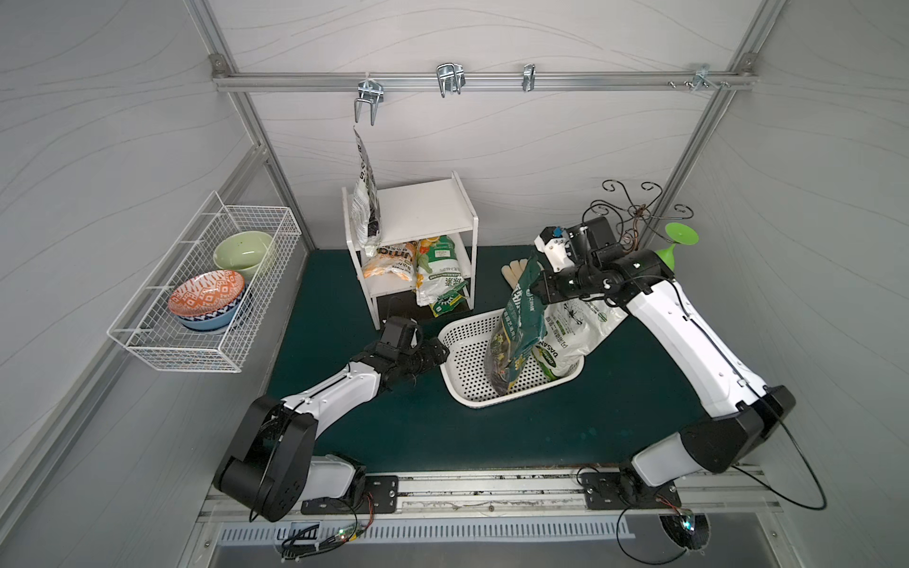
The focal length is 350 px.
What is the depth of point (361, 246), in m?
0.742
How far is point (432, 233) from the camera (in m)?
0.785
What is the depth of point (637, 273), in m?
0.497
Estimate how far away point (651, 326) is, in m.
0.496
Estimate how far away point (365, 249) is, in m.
0.741
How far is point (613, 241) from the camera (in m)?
0.561
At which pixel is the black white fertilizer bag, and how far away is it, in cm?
(366, 222), 68.8 cm
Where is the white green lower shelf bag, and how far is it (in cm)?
(439, 272), 88.9 cm
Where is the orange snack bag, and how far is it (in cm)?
(400, 260), 86.1 cm
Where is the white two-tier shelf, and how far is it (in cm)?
(428, 210), 88.8 cm
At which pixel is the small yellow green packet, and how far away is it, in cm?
(442, 306), 102.5 cm
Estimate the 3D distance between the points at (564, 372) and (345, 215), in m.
0.657
